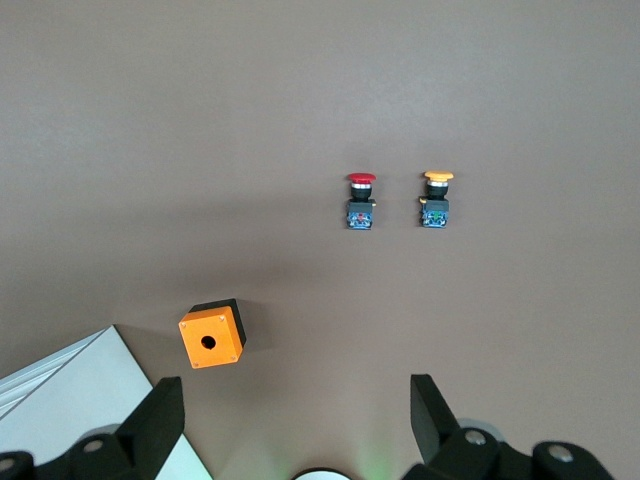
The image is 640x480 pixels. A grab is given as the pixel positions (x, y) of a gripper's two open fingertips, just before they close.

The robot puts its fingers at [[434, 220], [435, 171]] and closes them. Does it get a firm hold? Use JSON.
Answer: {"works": false, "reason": "finger_hits_object"}

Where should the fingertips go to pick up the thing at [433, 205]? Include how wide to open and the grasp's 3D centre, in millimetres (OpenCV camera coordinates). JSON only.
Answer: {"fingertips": [[412, 197], [451, 199]], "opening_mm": 57, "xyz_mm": [159, -62, 559]}

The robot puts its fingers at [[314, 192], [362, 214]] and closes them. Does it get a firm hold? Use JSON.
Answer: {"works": false, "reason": "finger_hits_object"}

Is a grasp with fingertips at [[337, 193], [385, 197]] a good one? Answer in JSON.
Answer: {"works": true}

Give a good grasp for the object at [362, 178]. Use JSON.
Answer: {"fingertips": [[341, 199], [380, 202]]}

